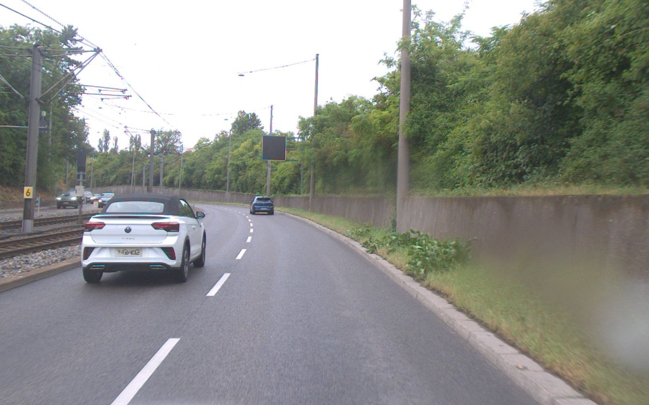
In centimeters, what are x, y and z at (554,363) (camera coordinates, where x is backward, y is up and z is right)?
(-555, -131, 196)

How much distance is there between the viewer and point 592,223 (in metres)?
7.86

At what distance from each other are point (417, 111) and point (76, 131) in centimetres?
6807

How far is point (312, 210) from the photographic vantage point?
141ft

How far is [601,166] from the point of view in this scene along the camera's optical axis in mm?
9208

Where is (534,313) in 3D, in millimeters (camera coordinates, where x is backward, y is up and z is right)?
(-7219, -1173, 2330)

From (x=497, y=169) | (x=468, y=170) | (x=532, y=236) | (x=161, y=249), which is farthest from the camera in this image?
(x=468, y=170)

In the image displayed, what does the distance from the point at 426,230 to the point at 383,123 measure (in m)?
7.37

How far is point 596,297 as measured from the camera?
7.54 metres

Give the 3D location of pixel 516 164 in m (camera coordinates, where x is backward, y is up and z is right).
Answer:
(-14.41, 0.81, 4.26)

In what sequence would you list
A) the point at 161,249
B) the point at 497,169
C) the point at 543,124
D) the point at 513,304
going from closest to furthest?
1. the point at 513,304
2. the point at 161,249
3. the point at 543,124
4. the point at 497,169

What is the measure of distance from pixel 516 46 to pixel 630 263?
544cm

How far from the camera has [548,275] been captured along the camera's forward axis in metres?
8.73

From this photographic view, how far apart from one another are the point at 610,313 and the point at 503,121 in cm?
845

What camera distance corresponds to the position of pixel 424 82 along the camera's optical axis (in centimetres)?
2128

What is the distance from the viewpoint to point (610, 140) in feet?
31.4

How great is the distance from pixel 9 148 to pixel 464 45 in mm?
43480

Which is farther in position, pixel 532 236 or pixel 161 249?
pixel 161 249

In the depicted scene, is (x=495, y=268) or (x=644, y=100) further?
(x=495, y=268)

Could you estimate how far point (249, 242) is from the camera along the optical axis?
2126 cm

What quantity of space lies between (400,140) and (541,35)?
10077 millimetres

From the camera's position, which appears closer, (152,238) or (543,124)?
(152,238)

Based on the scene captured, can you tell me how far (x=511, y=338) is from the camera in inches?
260
